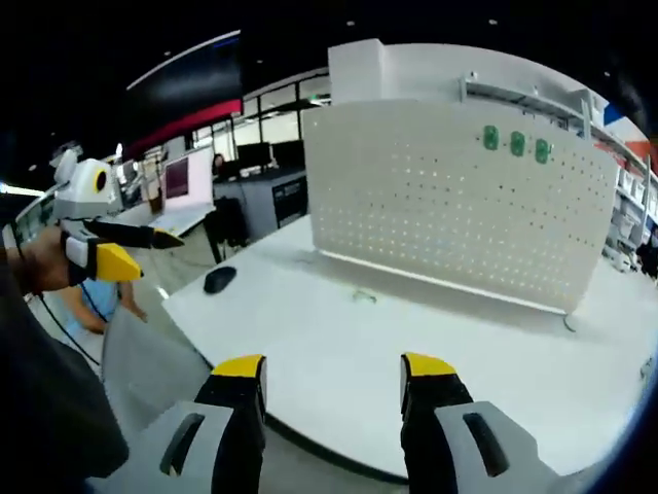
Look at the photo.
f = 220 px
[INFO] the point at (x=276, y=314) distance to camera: 38.9 centimeters.
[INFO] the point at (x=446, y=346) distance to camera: 29.2 centimeters.
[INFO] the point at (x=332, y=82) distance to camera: 223.3 centimeters.
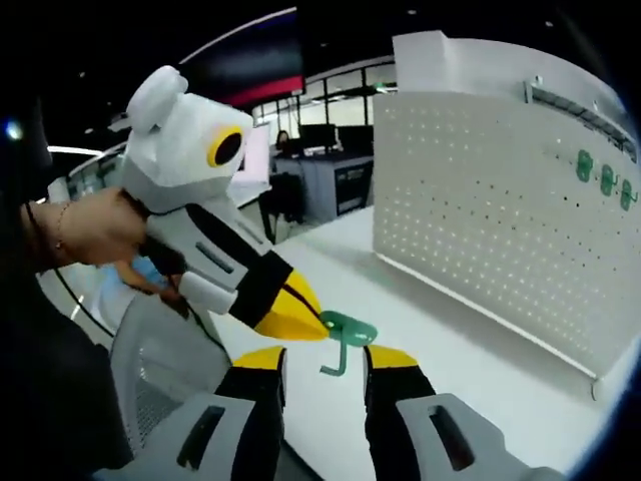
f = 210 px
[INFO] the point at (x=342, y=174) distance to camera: 229.6 centimeters.
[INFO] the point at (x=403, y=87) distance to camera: 199.7 centimeters.
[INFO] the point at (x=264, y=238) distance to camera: 15.2 centimeters.
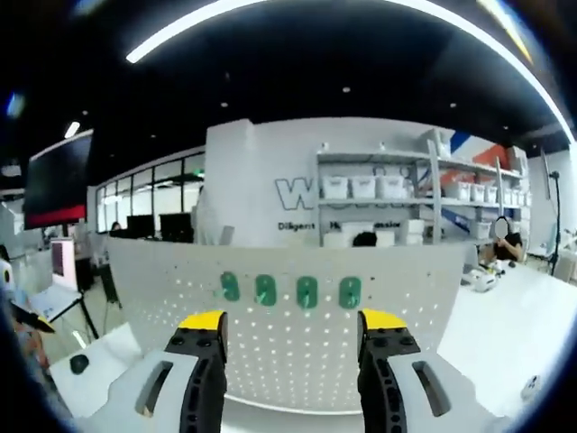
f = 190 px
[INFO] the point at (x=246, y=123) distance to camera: 251.6 centimeters.
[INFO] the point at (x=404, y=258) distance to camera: 19.6 centimeters.
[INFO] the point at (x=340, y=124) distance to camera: 248.4 centimeters.
